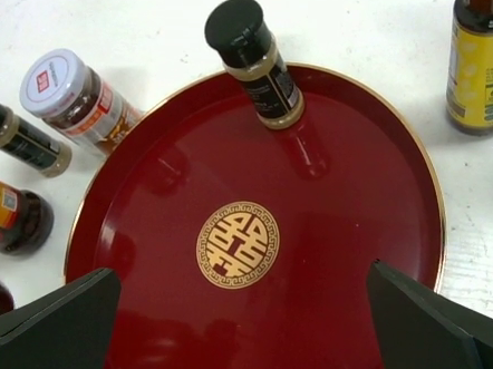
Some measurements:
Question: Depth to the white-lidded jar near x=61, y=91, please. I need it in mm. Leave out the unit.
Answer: 344

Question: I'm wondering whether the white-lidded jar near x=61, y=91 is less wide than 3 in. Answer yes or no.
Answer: yes

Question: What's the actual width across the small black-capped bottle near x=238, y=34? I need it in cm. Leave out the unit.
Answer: 3.5

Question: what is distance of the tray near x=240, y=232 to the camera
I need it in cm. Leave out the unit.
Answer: 34.5

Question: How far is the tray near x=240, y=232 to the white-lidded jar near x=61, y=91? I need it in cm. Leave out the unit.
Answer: 18.0

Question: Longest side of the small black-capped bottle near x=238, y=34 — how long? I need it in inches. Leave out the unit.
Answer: 4.2

